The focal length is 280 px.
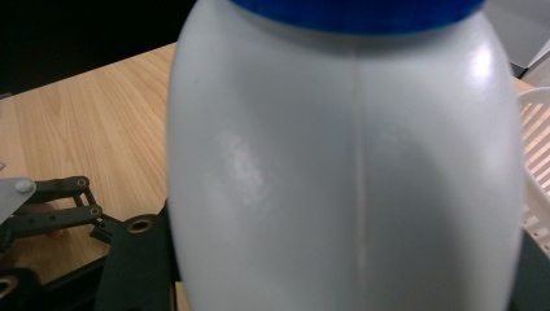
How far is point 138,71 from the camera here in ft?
1.212

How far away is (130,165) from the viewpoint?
27.5 cm

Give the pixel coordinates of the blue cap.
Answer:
(357, 13)

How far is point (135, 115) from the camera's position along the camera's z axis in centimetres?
31.8

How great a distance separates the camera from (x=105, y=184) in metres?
0.261

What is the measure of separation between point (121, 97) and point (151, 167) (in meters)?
0.122

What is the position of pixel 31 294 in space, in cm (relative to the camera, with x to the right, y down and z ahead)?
(-16.7, 9.6, 19.3)

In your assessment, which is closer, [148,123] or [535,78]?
[148,123]

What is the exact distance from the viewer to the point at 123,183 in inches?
10.32

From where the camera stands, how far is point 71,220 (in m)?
0.182

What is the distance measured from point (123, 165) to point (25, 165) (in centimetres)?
9.7

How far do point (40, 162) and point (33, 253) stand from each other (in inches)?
3.86

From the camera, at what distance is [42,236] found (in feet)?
0.754

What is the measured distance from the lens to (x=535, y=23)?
1205 millimetres

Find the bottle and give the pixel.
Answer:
[344, 161]

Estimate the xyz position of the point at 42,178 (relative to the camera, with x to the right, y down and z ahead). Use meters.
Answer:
(-0.220, 0.022, 0.265)

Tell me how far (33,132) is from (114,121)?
0.084 metres

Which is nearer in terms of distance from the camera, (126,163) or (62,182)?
(62,182)

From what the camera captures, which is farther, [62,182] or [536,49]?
[536,49]
